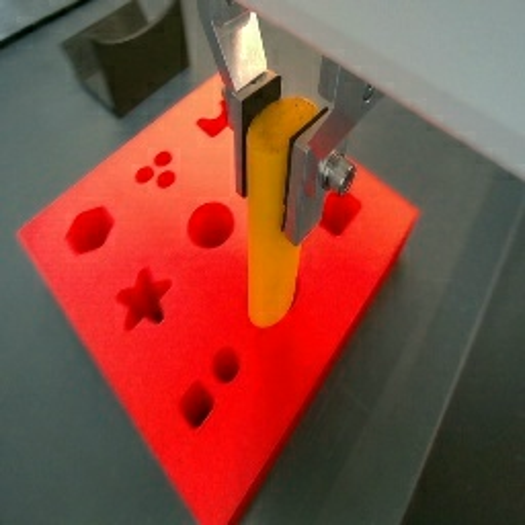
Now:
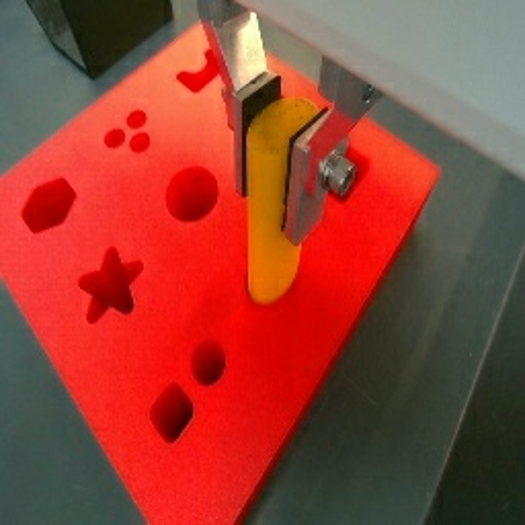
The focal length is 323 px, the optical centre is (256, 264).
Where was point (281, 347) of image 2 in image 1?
[286, 354]
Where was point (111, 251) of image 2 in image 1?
[144, 271]
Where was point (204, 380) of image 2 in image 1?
[222, 379]
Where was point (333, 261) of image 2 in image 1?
[329, 285]
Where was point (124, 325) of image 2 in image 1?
[155, 333]
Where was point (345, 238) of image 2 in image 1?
[339, 266]
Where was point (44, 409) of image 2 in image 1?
[80, 404]
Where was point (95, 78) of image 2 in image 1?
[121, 118]
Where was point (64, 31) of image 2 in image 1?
[96, 74]
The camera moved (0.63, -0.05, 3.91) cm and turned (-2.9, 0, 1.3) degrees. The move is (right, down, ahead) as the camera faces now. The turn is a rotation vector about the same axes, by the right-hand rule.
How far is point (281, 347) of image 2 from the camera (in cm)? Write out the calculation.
In image 1: (286, 354)
Lens distortion: small, but non-square pixels can throw off triangulation
Estimated depth: about 17.1 cm
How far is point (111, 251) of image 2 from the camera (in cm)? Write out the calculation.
In image 1: (144, 271)
Lens distortion: small
Without the rotation = (144, 271) rotated by (2.9, 0, -1.3) degrees = (144, 257)
Disparity in x = 144 - 111 = 33 px
Pixels from centre = 144 - 256 = -112 px
Depth = (focal length * move right - pixels from centre * move ahead) / disparity = (323 * 0.63 - (-112) * 3.91) / 33 = (203.49 - (-437.92)) / 33 = 641.41 / 33 = 19.4 cm
